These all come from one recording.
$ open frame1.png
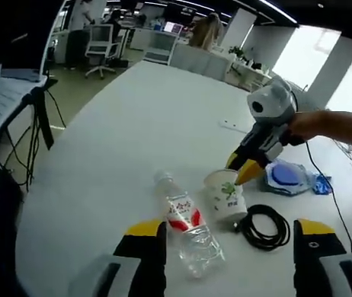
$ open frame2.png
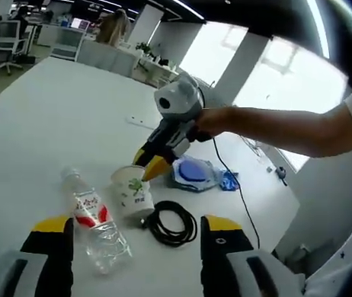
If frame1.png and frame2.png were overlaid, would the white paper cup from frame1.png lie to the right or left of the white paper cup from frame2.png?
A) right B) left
A)
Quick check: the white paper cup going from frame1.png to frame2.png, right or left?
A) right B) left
B)
